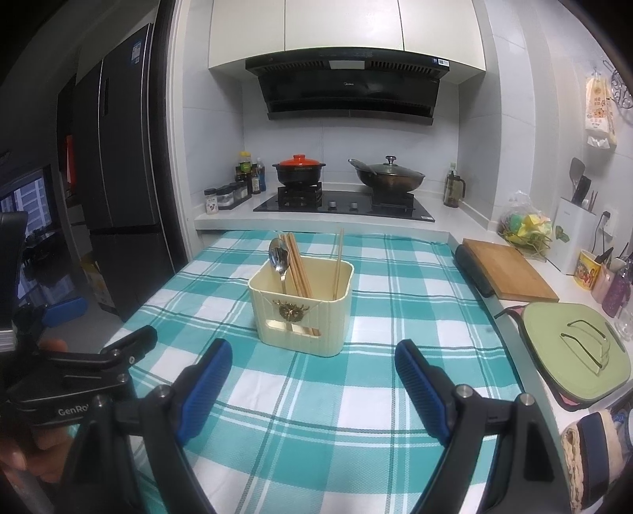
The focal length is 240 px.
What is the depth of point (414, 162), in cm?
117.9
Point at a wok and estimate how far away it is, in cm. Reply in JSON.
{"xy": [390, 178], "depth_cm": 89.9}
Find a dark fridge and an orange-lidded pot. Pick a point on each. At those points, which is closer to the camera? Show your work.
Dark fridge: at (115, 170), depth ≈ 83.6 cm
Orange-lidded pot: at (299, 170), depth ≈ 101.3 cm
Depths: 83.6 < 101.3
Closer: dark fridge
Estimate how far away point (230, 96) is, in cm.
100.7
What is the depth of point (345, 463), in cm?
23.8
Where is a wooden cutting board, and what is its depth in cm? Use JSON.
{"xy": [508, 273], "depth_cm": 47.3}
